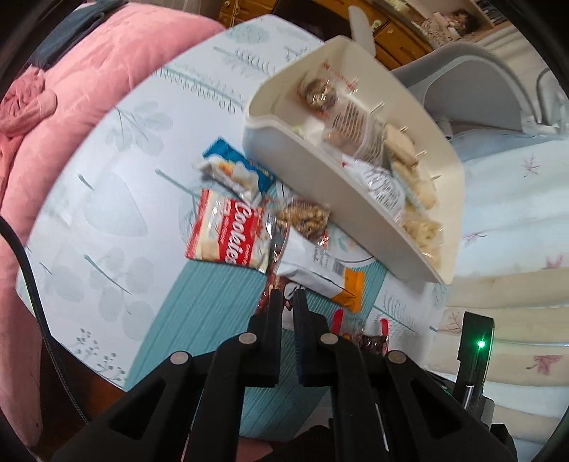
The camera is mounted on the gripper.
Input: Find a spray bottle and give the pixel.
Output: I can't spot any spray bottle.
Input: Locate a white bin and estimate the distance from the camera (m).
Output: (355, 199), 0.205 m
